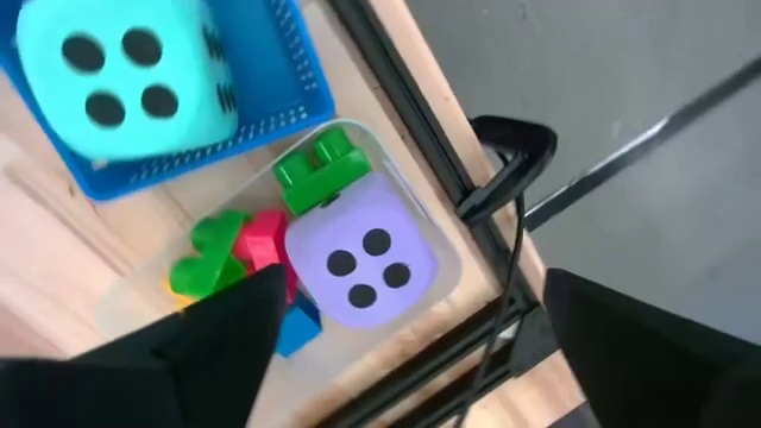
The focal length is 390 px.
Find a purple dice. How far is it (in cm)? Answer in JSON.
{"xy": [360, 253], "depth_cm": 23.3}
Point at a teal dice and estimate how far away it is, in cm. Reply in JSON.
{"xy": [123, 57], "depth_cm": 18.2}
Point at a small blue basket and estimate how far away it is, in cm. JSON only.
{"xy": [283, 96], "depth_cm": 27.5}
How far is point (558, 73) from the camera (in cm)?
120.5
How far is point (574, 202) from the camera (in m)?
1.361
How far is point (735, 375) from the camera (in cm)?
5.6
